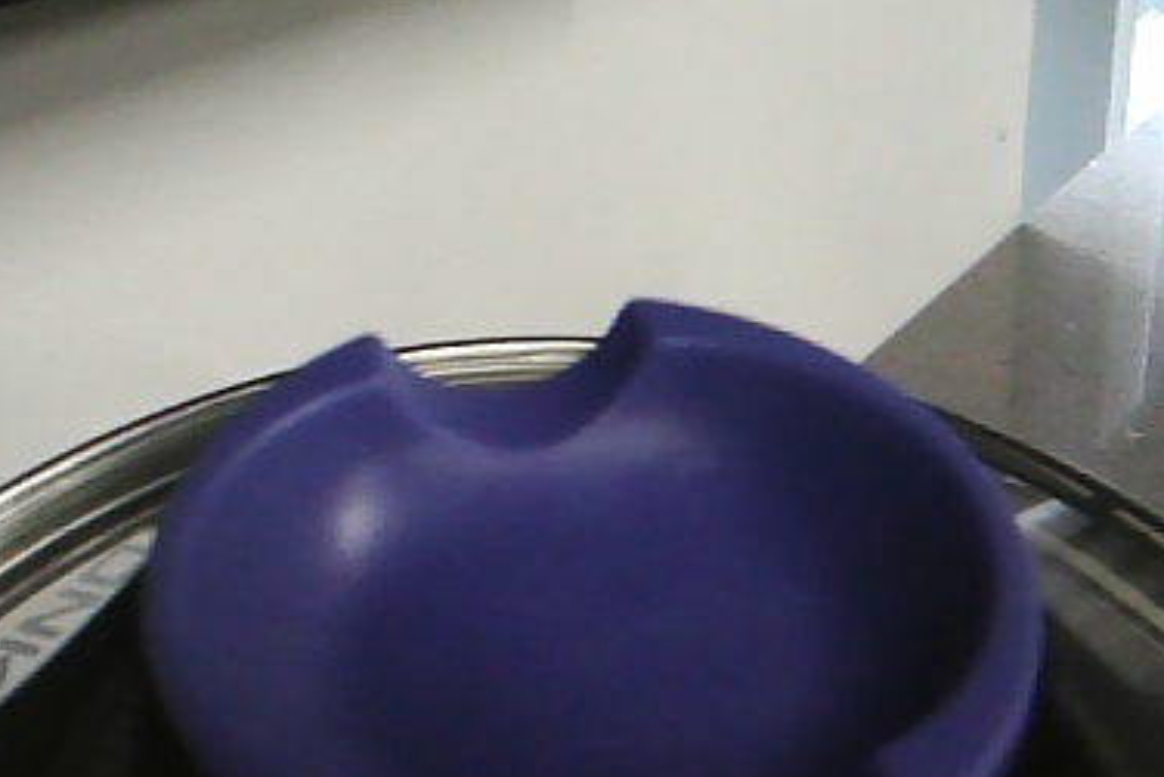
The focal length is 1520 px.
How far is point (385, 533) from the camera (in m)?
0.118
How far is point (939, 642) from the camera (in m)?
0.106
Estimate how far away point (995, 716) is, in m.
0.095
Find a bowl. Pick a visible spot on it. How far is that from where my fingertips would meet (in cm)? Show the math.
Where the fingertips would meet: at (581, 666), depth ≈ 11.6 cm
Bowl: at (623, 657), depth ≈ 11.1 cm
Forward = object depth - fingertip depth = 11.1 - 11.6 = -0.5 cm
Right of the fingertips ≈ 0.3 cm
Down from the fingertips ≈ -0.2 cm
Straight-line distance = sqrt(forward^2 + right^2 + down^2) = sqrt((-0.5)^2 + 0.3^2 + (-0.2)^2) = 0.6 cm
